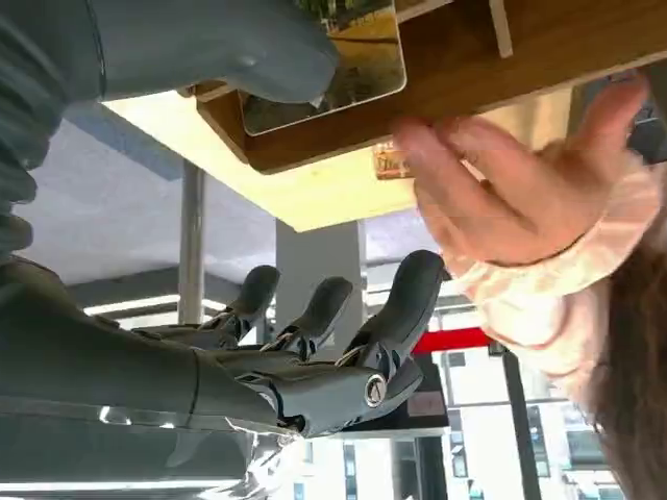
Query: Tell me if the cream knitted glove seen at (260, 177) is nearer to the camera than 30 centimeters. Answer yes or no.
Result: I'd need a view that shows the cream knitted glove, and this one doesn't.
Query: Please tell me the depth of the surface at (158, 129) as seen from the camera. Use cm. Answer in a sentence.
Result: The camera's distance to the surface at (158, 129) comes out to 37.3 centimeters.
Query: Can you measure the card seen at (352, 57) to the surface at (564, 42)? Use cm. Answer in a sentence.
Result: The card seen at (352, 57) and the surface at (564, 42) sit about 6.2 centimeters from each other.
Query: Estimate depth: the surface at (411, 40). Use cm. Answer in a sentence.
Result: Along the camera's viewing axis, the surface at (411, 40) is 15.6 centimeters out.
